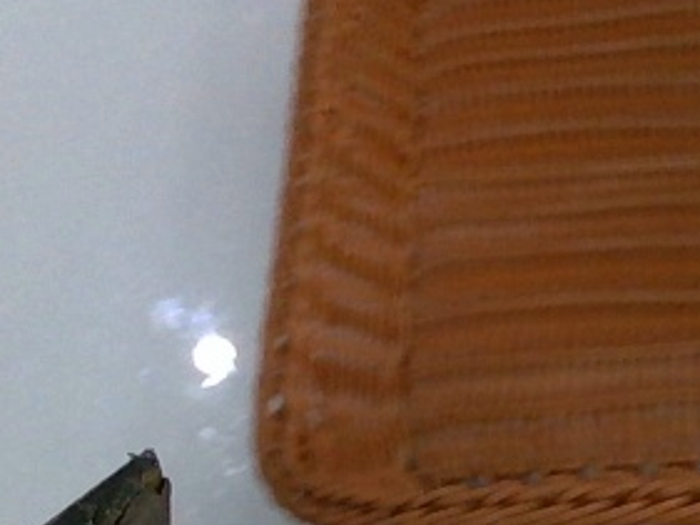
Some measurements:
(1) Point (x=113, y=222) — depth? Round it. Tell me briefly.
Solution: Relative to the camera, point (x=113, y=222) sits at a depth of 48 centimetres.
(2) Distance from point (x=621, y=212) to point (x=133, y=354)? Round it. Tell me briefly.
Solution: Point (x=133, y=354) and point (x=621, y=212) are 22 centimetres apart.
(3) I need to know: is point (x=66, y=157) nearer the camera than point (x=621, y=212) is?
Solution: no
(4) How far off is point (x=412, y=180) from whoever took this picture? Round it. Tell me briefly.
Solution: The estimated depth of point (x=412, y=180) from the camera is 46 centimetres.
